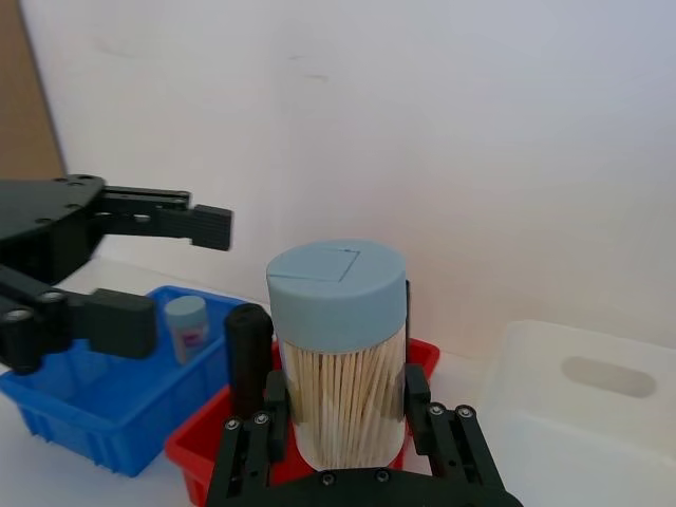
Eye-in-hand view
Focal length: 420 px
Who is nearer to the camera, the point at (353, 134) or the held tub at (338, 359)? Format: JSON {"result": "held tub at (338, 359)"}
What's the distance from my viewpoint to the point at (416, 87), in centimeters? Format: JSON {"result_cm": 46}
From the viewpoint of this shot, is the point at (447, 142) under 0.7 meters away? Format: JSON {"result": true}
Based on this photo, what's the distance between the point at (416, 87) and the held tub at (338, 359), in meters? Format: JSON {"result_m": 0.41}
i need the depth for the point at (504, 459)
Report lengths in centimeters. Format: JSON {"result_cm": 40}
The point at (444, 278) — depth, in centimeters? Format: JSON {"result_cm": 53}
